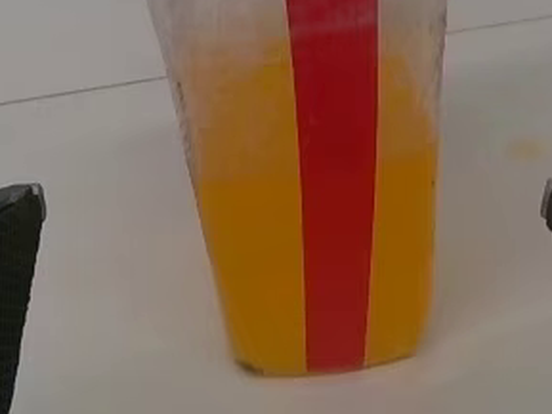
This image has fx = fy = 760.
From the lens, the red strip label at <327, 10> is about 4 in away.
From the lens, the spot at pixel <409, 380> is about 6 in away.
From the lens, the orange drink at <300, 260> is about 5 in away.
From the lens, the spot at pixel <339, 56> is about 4 in away.
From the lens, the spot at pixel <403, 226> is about 5 in away.
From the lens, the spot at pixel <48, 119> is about 9 in away.
